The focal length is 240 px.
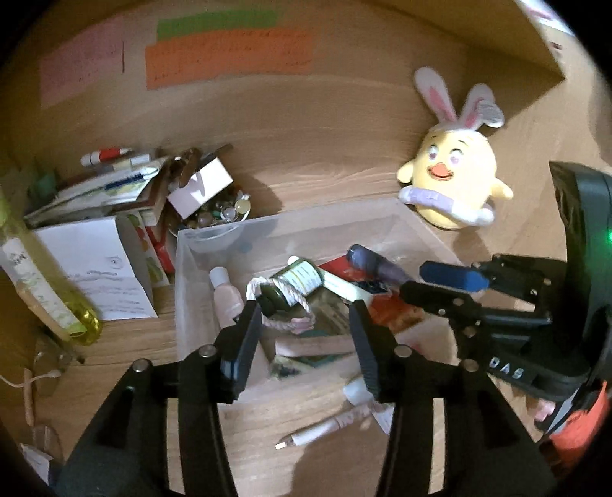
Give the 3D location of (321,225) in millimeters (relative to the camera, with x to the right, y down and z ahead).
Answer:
(17, -25, 265)

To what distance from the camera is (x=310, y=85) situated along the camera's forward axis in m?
0.262

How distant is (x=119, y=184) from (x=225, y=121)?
157 millimetres

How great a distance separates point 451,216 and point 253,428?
355mm

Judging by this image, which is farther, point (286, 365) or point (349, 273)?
point (349, 273)

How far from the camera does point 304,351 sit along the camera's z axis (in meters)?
0.177

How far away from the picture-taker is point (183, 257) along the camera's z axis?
184mm

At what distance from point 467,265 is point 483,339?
276 mm

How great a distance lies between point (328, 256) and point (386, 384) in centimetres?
24.3

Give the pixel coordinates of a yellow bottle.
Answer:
(46, 302)

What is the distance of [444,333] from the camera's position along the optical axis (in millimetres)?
223

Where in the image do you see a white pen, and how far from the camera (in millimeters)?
(321, 432), 150 millimeters

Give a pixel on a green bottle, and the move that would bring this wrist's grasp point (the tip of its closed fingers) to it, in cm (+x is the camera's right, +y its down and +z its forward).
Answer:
(296, 281), offset (-0.9, -0.3, 8.8)

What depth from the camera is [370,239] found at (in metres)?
0.313

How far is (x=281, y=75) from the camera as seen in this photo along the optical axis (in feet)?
0.788

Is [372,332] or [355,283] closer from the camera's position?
[372,332]

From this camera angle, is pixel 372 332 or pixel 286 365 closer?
pixel 372 332

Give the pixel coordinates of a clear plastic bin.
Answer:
(184, 275)

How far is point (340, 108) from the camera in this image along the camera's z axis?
0.980ft

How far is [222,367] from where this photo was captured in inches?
2.78

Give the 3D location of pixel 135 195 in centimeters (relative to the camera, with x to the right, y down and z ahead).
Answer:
(-14.5, -4.4, 15.8)
